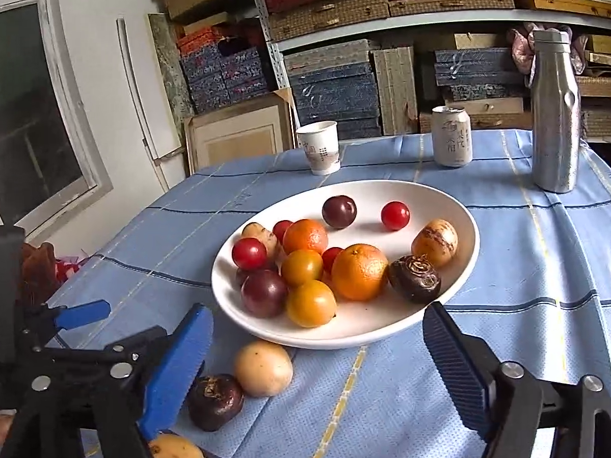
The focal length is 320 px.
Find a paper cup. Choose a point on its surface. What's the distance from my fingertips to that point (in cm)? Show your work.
Where the fingertips would meet: pixel (322, 309), depth ≈ 12.9 cm
Paper cup: pixel (320, 147), depth ≈ 52.7 cm
Ahead = object depth − fingertip depth = 52.7 − 12.9 = 39.8 cm
Right of the fingertips ≈ 0.0 cm
Down from the fingertips ≈ -16.6 cm
Straight-line distance = √(ahead² + right² + down²) = √(39.8² + 0.0² + (-16.6)²) = 43.1 cm
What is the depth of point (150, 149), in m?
1.435
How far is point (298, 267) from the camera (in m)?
0.263
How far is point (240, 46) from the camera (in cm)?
150.9
